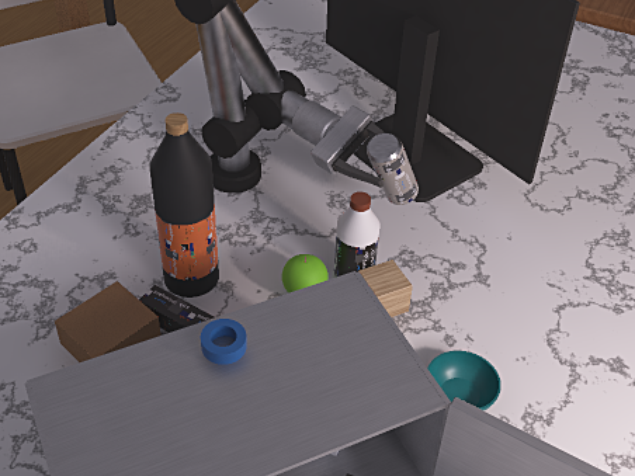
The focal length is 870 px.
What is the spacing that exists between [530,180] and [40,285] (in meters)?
0.787

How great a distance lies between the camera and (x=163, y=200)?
47.78 inches

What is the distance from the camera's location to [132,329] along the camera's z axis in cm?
123.2

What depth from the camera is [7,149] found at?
2003mm

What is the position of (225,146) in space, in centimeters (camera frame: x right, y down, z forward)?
(-15.5, -15.3, 145.5)

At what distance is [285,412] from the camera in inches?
39.03

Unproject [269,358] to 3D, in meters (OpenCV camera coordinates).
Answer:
(-0.058, 0.144, 1.044)

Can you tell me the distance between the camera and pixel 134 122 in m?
1.661

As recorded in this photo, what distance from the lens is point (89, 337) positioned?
1218 mm

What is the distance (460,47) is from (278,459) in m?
0.741

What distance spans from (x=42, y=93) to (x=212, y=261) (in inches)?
40.50

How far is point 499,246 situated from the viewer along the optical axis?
145.2 centimetres

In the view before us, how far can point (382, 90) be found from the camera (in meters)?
1.759

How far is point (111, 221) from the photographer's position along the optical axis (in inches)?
57.66

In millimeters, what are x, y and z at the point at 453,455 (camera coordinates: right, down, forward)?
(161, 260, 1065)
